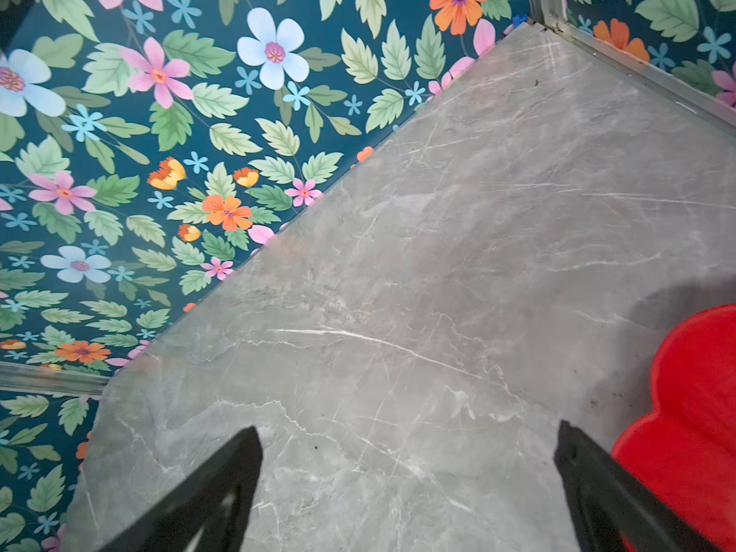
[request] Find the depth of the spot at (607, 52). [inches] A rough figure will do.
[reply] Depth: 14 in.
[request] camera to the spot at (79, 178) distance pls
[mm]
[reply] 510 mm.
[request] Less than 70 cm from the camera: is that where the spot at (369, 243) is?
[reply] yes
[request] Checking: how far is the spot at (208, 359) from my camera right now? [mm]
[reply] Maybe 583 mm.
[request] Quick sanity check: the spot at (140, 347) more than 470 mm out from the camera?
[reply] yes
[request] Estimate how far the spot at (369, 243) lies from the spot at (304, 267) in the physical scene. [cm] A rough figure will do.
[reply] Approximately 13 cm.
